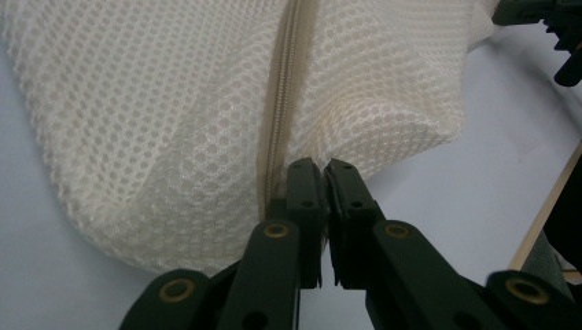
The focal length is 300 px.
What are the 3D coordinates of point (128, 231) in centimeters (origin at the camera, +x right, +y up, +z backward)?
(-4.5, -1.8, -8.2)

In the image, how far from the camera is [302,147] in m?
0.112

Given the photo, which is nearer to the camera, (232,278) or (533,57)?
(232,278)

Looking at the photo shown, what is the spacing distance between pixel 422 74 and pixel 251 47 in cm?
8.0

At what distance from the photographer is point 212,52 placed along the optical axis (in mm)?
121

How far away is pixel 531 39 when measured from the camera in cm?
36.3

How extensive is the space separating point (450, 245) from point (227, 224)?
0.134m

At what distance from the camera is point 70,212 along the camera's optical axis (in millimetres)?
85

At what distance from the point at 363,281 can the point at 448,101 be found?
0.109 m

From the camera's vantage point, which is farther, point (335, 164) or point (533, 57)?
point (533, 57)

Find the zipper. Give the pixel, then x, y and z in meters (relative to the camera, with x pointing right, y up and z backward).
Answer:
(282, 103), at (-0.003, 0.022, -0.108)

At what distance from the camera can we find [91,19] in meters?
0.118

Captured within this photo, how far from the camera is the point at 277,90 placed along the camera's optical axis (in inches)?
4.21

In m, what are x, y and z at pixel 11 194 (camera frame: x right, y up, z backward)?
(-0.084, -0.009, -0.089)

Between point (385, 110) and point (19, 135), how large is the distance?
5.05 inches

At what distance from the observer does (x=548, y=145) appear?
0.918ft

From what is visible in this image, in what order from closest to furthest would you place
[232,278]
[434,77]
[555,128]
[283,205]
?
[232,278]
[283,205]
[434,77]
[555,128]

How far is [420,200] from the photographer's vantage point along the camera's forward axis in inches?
6.66
